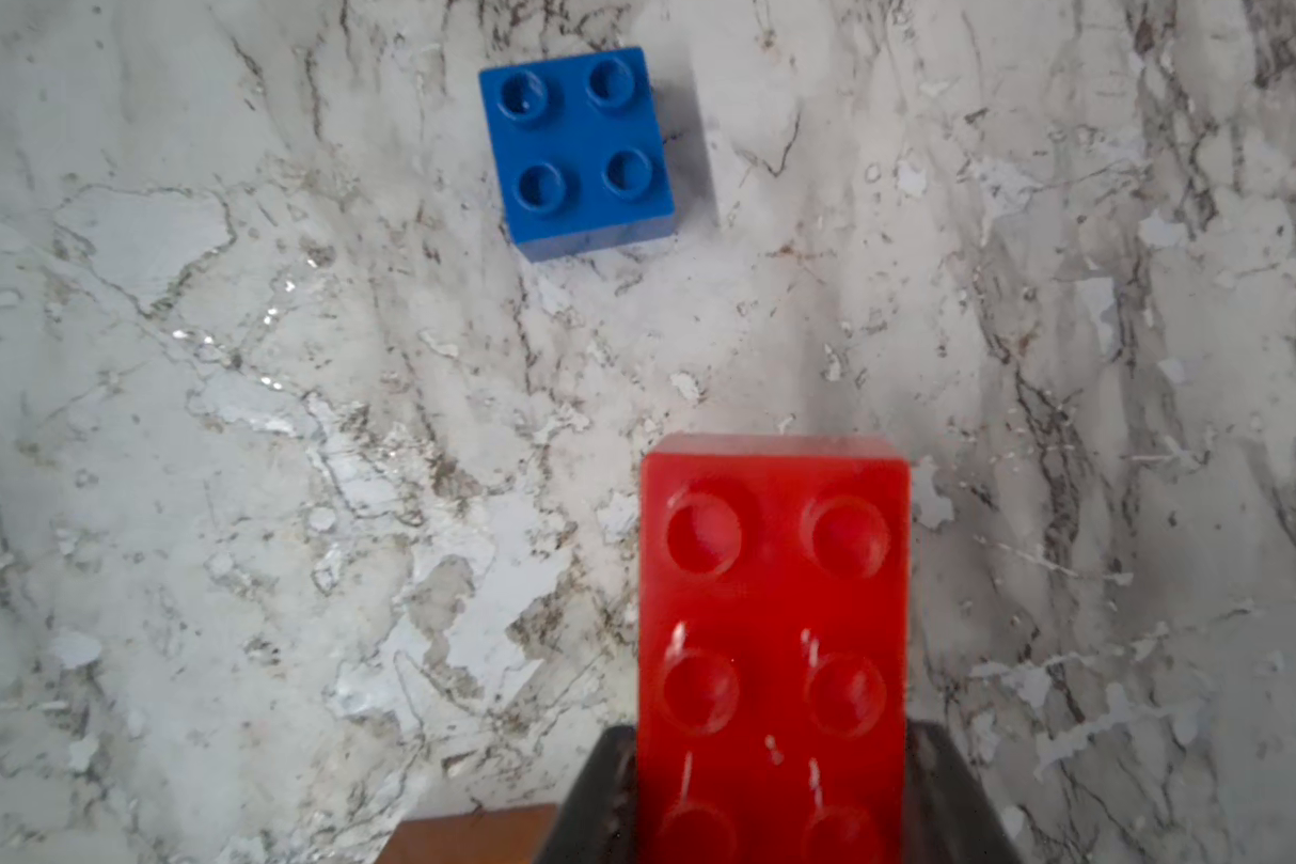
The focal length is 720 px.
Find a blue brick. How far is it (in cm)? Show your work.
Position in the image: (574, 135)
Edge pixels: (497, 168), (660, 136)
Size in the image = √((660 − 497)² + (168 − 136)²) = 166 px
Real size ≈ 3.1 cm
Depth = focal length × real size / size in the image = 720 × 3.1 / 166 = 13.4 cm
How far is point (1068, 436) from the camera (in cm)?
16.7
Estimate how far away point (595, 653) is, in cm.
14.9
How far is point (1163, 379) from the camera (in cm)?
17.1
